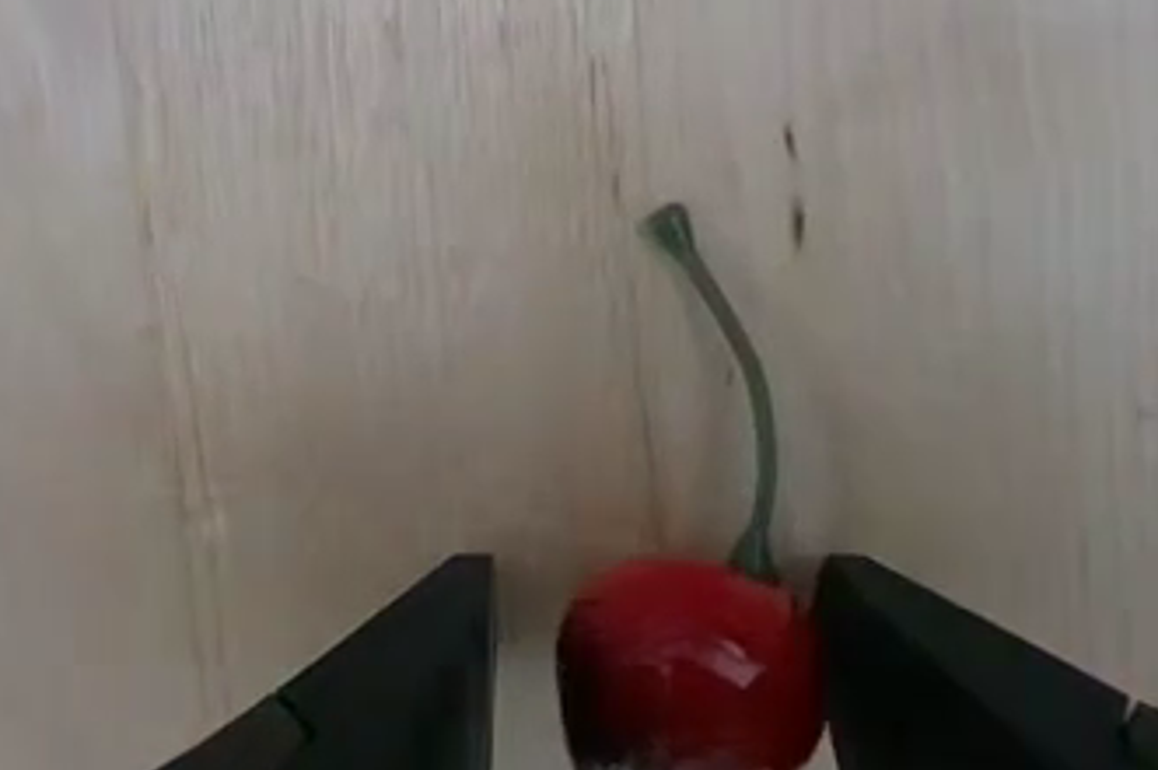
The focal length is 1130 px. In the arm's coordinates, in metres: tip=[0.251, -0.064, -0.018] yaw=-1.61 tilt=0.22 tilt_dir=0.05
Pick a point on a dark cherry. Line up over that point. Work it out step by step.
Dark cherry: at (687, 638)
Going straight down, the gripper lands at: (635, 605)
Gap right in the picture ≈ 0.003 m
Gap up in the picture ≈ 0.003 m
Picture right, in the arm's axes = (cos(yaw), sin(yaw)) = (cos(-1.61), sin(-1.61)) = (-0.039, -0.999)
Picture up, in the arm's axes = (-sin(yaw), cos(yaw)) = (0.999, -0.039)
Move = gap right * picture right + gap up * picture up = 0.003 * (-0.039, -0.999) + 0.003 * (0.999, -0.039) = (0.003, -0.003) m
Goal = tip + move = (0.251, -0.064) + (0.003, -0.003) = (0.254, -0.067) m
Length of the move = sqrt(0.003^2 + (-0.003)^2) = 0.004 m
Lined up to begin with (within 0.02 m)? 0.004 < 0.02, so yes
